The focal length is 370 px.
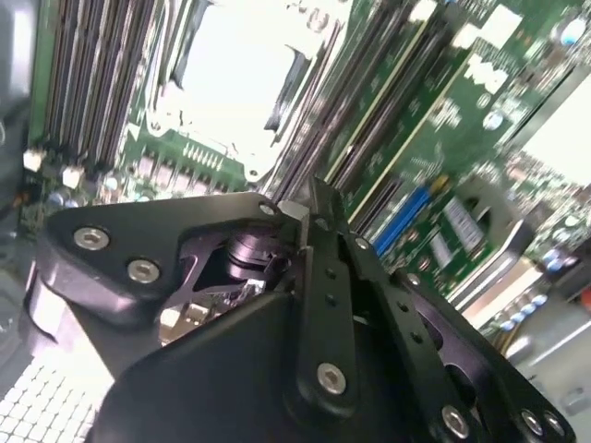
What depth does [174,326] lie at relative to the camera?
236mm

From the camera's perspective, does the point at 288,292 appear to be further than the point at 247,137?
No

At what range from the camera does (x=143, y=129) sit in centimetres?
19.1

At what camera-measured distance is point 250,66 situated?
0.543 feet

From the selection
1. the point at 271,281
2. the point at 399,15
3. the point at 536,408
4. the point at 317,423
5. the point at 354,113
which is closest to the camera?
the point at 317,423

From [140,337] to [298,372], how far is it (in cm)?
3.2

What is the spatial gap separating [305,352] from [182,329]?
0.191 m

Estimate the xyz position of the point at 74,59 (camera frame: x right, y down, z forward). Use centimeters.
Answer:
(-10.5, -7.6, 17.3)

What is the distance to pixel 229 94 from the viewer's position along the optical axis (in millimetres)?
173

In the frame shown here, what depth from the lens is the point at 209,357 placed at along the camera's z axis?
0.219 feet

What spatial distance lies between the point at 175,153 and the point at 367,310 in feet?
0.459

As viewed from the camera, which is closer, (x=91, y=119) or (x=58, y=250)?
(x=58, y=250)

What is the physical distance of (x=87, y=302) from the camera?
7.0cm

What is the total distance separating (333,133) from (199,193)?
0.272 ft

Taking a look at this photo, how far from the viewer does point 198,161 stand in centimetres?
19.9

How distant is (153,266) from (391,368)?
0.057 metres

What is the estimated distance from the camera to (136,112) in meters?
0.186

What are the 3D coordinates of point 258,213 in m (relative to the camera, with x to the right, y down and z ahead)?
(-0.011, -0.002, 0.115)

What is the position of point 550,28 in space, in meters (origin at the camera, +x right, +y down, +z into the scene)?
(0.111, -0.083, 0.157)

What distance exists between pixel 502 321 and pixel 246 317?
0.229 m

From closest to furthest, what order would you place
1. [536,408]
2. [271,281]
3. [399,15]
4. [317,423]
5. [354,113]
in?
[317,423] < [536,408] < [271,281] < [399,15] < [354,113]

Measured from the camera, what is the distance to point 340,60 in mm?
167

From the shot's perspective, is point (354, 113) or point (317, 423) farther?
point (354, 113)
